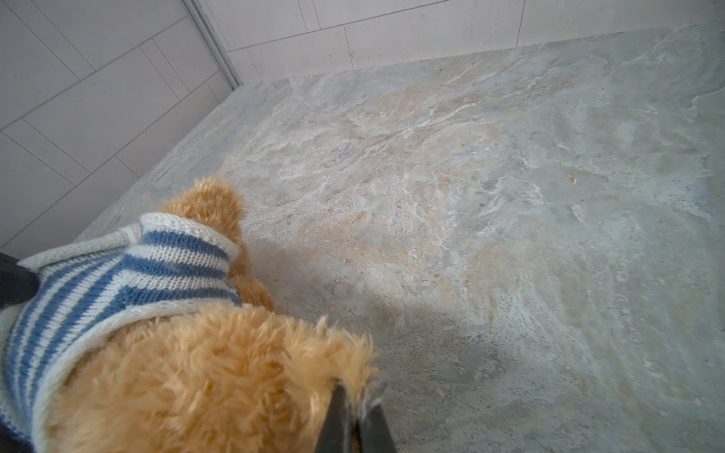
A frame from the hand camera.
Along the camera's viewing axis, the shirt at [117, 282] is 11.8 cm out.
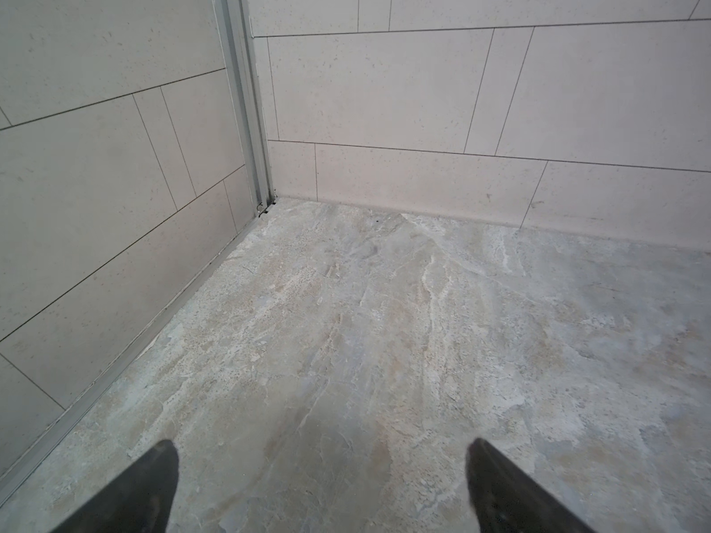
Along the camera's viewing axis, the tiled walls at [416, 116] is 41.2 cm out.
